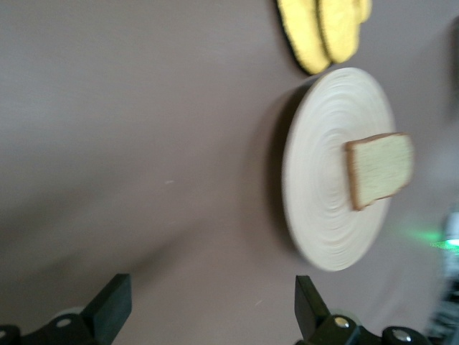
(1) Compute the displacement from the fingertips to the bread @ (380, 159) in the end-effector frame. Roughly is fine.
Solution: 260 mm right / 62 mm up / 307 mm forward
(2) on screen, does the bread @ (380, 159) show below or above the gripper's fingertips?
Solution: above
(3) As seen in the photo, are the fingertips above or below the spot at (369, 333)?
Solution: above
